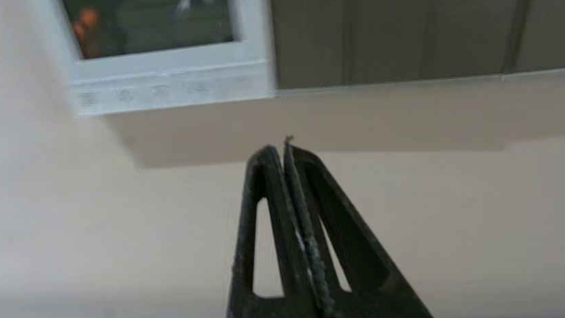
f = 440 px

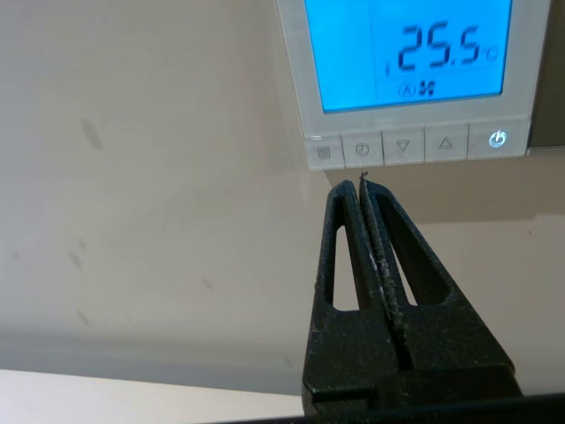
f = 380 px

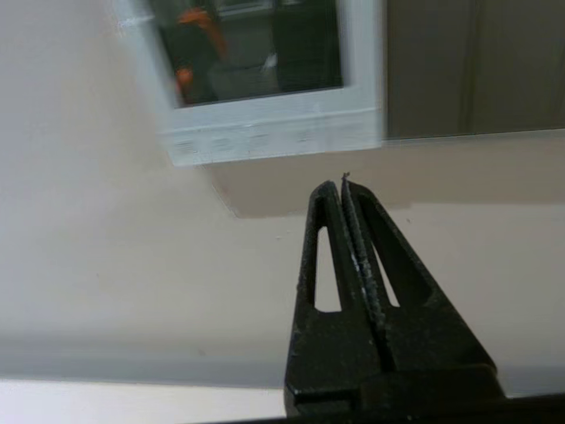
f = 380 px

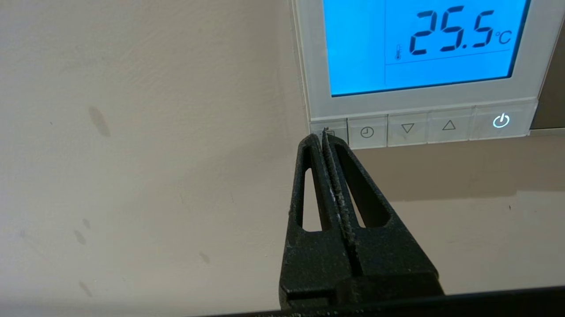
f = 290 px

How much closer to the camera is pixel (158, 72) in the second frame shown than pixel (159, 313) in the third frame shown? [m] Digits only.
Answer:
0.082
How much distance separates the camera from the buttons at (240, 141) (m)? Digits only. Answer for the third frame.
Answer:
0.142
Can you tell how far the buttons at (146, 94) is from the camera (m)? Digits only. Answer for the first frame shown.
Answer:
0.165
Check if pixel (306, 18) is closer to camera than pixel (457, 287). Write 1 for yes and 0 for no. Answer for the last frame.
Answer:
1
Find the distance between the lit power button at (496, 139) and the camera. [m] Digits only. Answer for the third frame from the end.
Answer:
0.127
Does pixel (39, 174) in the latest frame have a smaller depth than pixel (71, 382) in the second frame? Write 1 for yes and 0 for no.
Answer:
1
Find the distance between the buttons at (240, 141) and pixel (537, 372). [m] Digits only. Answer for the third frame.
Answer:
0.238
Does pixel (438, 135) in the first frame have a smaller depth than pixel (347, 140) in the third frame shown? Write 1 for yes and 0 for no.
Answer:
0
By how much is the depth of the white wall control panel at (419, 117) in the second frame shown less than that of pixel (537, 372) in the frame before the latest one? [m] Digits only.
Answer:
0.105
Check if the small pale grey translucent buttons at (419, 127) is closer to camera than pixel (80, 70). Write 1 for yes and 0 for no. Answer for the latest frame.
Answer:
1
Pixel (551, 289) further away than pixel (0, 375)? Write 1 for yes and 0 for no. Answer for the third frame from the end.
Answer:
0
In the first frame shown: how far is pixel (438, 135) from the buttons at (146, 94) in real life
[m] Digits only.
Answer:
0.123
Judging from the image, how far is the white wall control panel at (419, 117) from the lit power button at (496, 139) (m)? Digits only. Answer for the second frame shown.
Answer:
0.028
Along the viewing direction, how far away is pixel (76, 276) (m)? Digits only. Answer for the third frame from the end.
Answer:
0.266
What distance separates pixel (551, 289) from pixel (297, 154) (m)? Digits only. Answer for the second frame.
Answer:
0.139
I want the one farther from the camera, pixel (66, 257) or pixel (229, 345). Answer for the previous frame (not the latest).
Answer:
pixel (229, 345)
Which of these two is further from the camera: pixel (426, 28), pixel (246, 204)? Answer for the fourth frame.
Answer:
pixel (246, 204)
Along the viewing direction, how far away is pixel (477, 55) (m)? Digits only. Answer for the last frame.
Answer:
0.094
